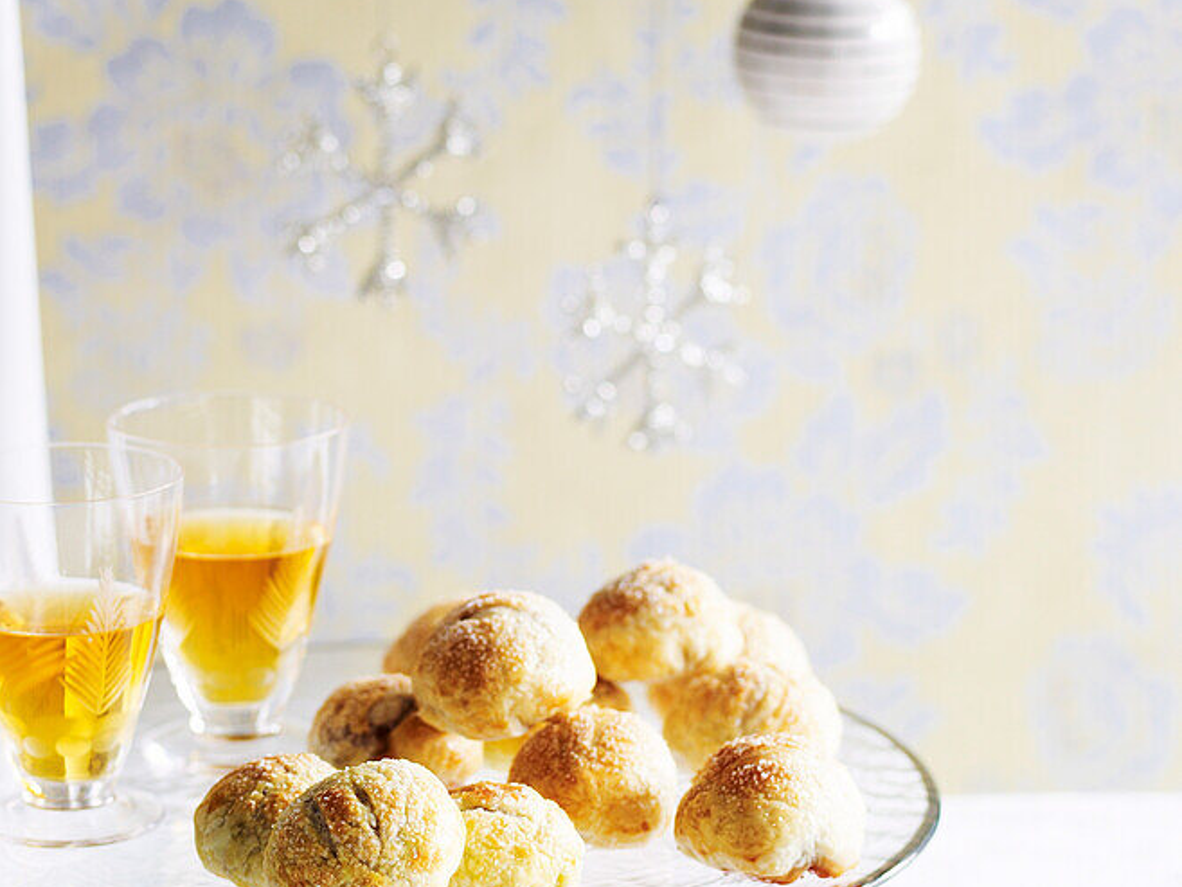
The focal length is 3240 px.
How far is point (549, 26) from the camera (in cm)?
157.0
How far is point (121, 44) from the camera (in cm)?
155.8
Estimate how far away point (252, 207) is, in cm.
159.0
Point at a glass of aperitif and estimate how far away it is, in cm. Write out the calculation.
Position in the image: (63, 619)
Edge pixels: (54, 448), (74, 841)
Apparent span = √((74 − 54)² + (841 − 448)²) = 394 px
Physical span ≈ 11.7 cm
Distance = focal length × physical span / apparent span = 3240 × 11.7 / 394 = 96.2 cm
